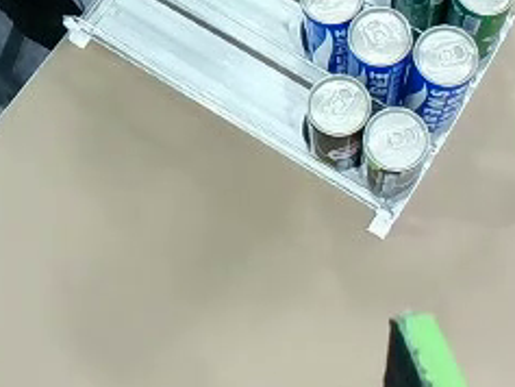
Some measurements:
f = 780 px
Given the blue can at (379, 35), is the dark can at (340, 105) down or up from it in the picture?

down

what sideways direction should the dark can at (340, 105) move in to be centred in the image horizontally?

left

Does the dark can at (340, 105) come in narrower than 8 centimetres?

yes

To be centred horizontally in the shot, must the blue can at (379, 35) move to the right or to the left?

left

